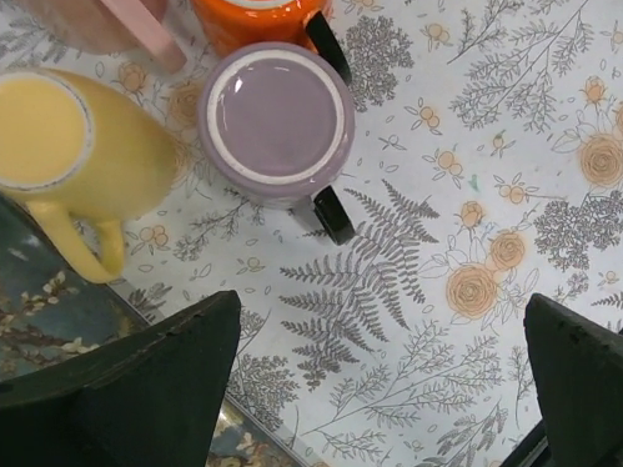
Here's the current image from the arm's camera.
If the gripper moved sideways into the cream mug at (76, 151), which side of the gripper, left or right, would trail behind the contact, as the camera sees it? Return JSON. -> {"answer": "right"}
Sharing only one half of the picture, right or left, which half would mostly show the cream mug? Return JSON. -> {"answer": "left"}
